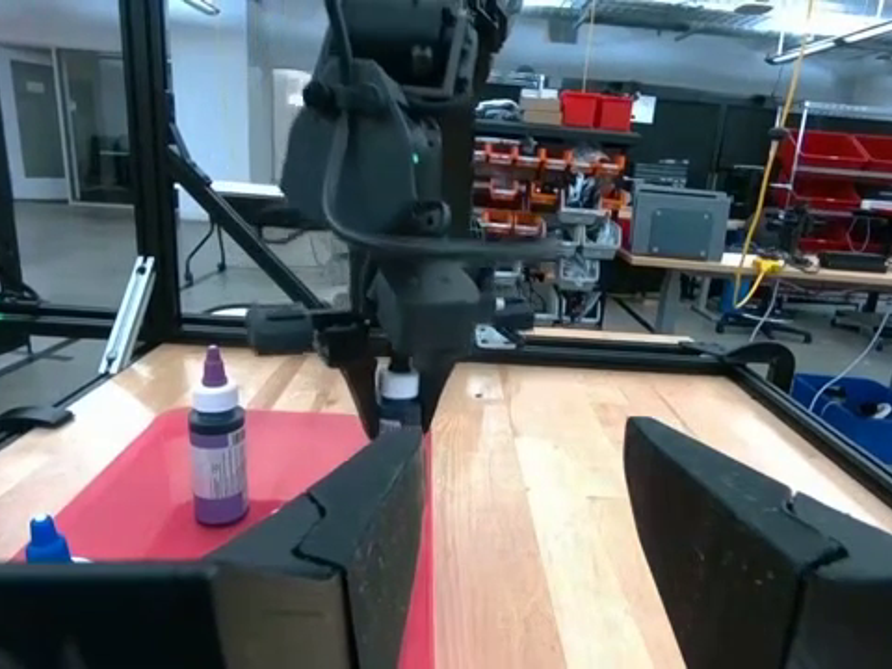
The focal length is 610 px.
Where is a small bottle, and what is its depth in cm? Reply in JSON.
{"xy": [216, 417], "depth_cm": 38.0}
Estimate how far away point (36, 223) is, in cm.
401.8
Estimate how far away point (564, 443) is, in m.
0.57
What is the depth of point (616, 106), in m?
2.12
